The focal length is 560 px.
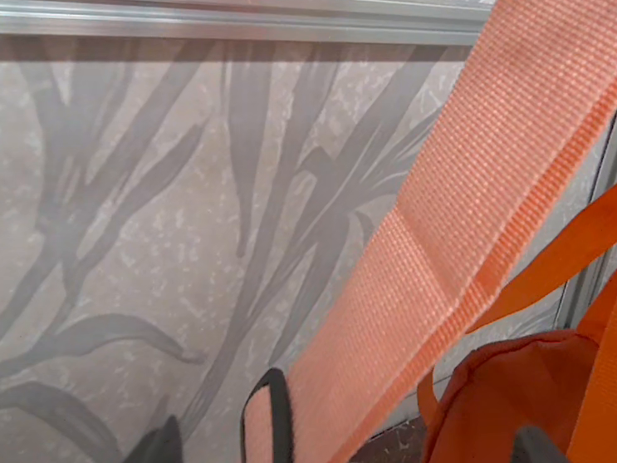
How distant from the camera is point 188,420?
1.612 feet

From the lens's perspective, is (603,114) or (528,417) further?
(528,417)

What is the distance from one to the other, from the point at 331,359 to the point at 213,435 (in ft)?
1.266

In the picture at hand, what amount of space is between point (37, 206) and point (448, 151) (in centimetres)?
28.8

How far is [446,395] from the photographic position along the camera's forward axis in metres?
0.422

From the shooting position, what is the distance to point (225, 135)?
1.293 feet

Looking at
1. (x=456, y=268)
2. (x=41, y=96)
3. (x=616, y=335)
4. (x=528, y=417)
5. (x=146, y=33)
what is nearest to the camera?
(x=456, y=268)

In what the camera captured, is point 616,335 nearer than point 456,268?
No

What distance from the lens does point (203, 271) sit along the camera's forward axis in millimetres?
437

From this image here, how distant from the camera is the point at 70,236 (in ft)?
1.206

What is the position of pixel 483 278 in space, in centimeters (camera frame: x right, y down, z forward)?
(4.0, 0.9, 12.6)

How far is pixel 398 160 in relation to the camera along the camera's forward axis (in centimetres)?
50.1

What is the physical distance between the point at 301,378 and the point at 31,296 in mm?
265

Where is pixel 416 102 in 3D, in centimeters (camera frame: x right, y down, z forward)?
(9.7, -10.9, 48.3)

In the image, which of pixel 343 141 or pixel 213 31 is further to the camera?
pixel 343 141

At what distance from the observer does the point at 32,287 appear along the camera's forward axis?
0.370 meters

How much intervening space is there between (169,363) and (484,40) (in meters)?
0.381

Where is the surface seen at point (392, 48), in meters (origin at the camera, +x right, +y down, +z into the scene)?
(0.070, -0.142, 0.440)

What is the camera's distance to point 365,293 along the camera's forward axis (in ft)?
0.507

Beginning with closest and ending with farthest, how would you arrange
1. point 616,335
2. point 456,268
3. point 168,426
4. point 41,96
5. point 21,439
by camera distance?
point 168,426 → point 456,268 → point 616,335 → point 41,96 → point 21,439

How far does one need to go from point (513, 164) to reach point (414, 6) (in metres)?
0.322

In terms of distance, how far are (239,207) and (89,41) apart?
158 mm

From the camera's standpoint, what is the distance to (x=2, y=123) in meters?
0.315
